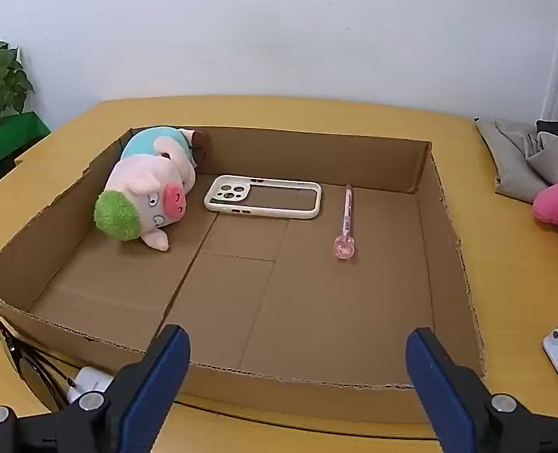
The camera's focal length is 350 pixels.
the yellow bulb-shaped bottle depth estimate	no yellow bulb-shaped bottle visible
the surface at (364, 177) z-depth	47.7 cm
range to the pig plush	36.6 cm
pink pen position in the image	(345, 224)
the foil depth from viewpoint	foil not visible
